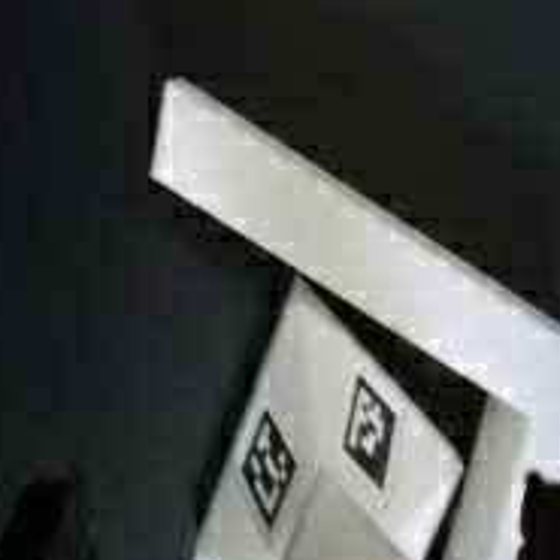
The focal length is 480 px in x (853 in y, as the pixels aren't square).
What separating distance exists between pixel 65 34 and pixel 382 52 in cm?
12.9

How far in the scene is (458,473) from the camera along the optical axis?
0.208 m

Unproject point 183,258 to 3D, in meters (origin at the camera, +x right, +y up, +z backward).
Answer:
(-0.042, 0.005, -0.204)

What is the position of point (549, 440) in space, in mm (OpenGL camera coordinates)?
(106, -35, -191)

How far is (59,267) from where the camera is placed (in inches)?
8.03

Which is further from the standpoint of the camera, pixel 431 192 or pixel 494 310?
pixel 431 192

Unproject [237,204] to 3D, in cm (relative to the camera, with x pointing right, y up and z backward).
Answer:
(-1.5, 1.5, -17.0)

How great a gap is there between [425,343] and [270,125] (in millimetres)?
79

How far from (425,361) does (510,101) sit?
0.071 m

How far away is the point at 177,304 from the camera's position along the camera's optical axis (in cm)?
20.7

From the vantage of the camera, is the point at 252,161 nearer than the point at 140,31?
Yes

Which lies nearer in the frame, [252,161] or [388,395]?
[252,161]

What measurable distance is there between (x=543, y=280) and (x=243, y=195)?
0.135m

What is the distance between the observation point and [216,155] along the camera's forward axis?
170 millimetres

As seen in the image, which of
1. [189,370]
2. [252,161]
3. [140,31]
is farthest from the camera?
[189,370]

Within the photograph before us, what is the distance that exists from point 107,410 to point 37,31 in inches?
3.69

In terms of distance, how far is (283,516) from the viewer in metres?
0.193

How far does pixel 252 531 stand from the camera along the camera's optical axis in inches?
7.89

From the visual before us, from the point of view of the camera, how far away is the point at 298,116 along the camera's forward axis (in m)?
0.197

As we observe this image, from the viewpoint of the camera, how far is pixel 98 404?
0.697ft

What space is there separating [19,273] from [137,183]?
5.6 centimetres

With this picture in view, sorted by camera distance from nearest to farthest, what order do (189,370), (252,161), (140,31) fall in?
(252,161) → (140,31) → (189,370)

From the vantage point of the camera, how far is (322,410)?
19.2 cm
